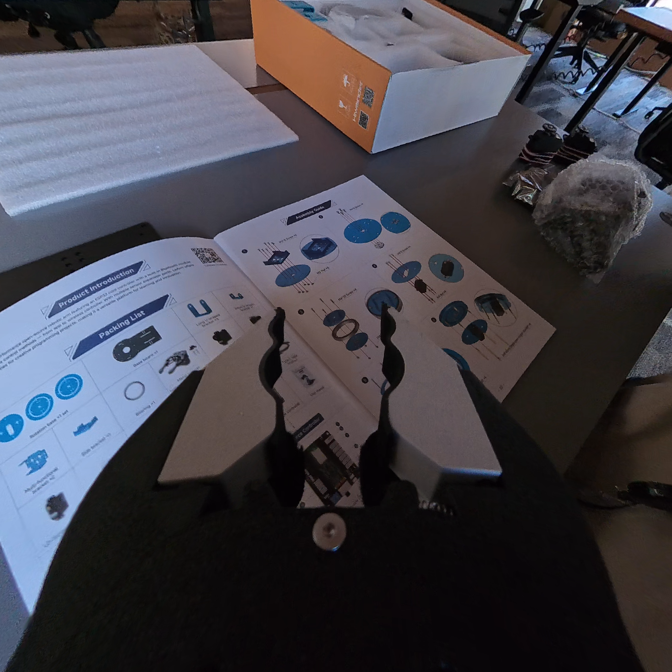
camera depth of point 359,427 (cm)	20.3
depth of point 665,272 (cm)	36.8
sensor-to-point 252,369 distance (cm)	9.2
